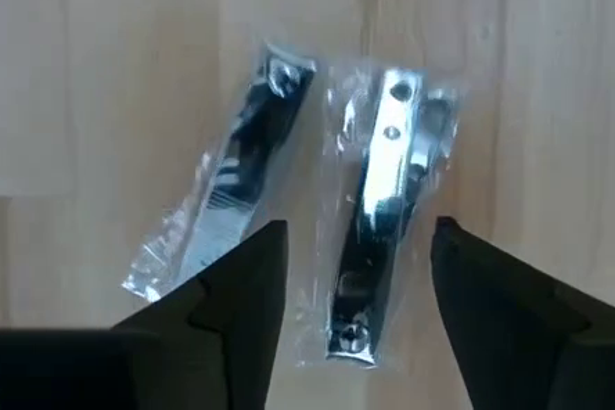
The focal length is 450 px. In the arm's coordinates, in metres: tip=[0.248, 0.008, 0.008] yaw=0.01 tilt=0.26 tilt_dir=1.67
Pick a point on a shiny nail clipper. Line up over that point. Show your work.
Shiny nail clipper: pixel (380, 216)
Spot straight below the gripper: (356, 221)
Offset right in the picture ≈ 0.007 m
Offset up in the picture ≈ 0.002 m
Picture right, in the arm's axes = (cos(yaw), sin(yaw)) = (cos(0.01), sin(0.01)) = (1.000, 0.010)
Picture up, in the arm's axes = (-sin(yaw), cos(yaw)) = (-0.010, 1.000)
Move = offset right × picture right + offset up × picture up = 0.007 × (1.000, 0.010) + 0.002 × (-0.010, 1.000) = (0.007, 0.002) m
Target = tip + move = (0.248, 0.008) + (0.007, 0.002) = (0.255, 0.010) m
Length of the move = √(0.007² + 0.002²) = 0.007 m
Already lined up (within 0.02 m)? 0.007 < 0.02, so yes
